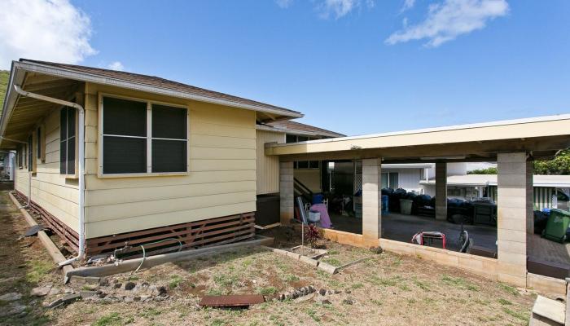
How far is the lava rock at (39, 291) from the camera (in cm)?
374.8
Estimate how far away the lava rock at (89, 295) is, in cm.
363.1
